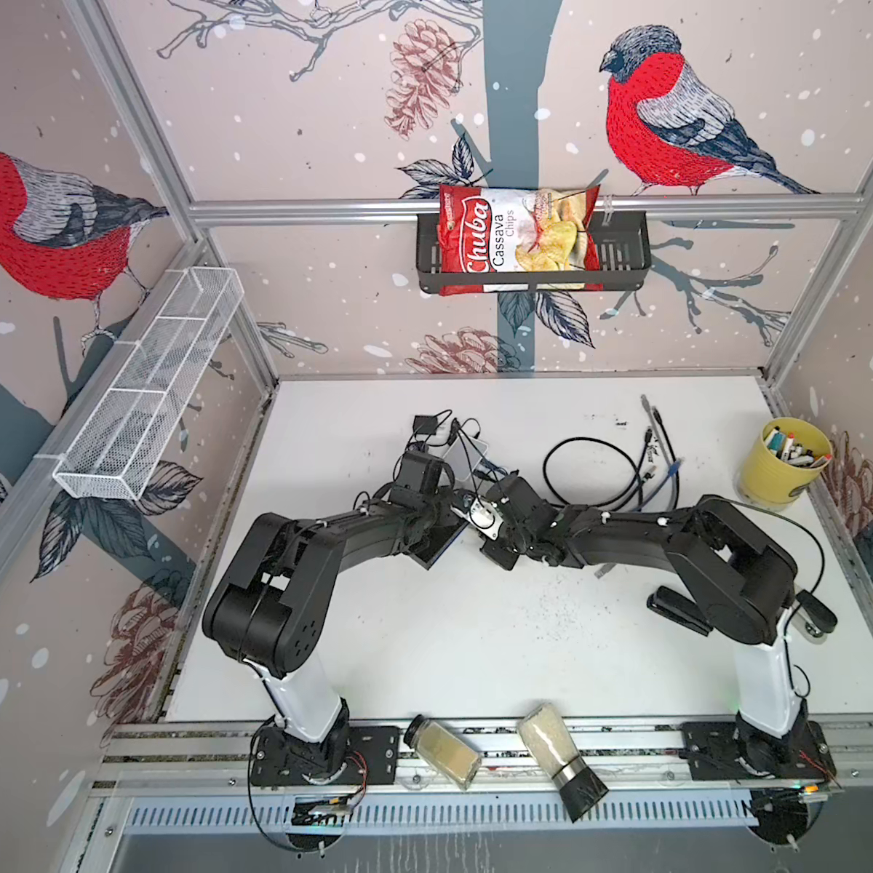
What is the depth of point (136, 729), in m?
0.79
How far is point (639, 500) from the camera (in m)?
1.02
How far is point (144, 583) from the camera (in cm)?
85.1
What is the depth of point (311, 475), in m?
1.07
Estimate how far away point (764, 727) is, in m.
0.63
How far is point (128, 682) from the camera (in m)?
0.80
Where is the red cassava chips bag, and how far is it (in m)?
(492, 240), 0.913 m
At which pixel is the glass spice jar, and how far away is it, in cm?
(455, 758), 70.8 cm
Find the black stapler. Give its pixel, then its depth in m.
(673, 605), 0.856 m
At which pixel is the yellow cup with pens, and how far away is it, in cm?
(788, 455), 94.0 cm
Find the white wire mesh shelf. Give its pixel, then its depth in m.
(140, 407), 0.771 m
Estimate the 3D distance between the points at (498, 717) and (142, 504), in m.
0.65
